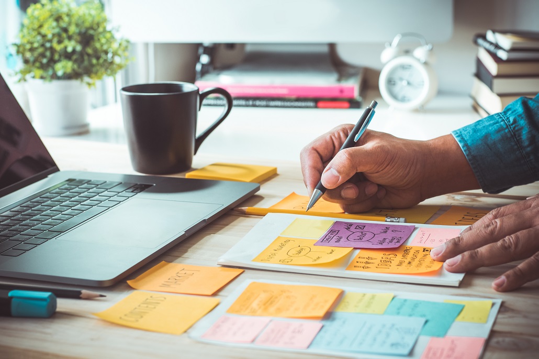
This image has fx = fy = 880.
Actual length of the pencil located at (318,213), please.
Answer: 171 millimeters
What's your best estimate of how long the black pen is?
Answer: 134 millimeters
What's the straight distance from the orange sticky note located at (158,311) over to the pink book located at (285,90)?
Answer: 824 millimeters
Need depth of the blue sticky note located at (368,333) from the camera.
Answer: 649 millimeters
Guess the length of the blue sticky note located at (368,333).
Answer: 76 millimeters
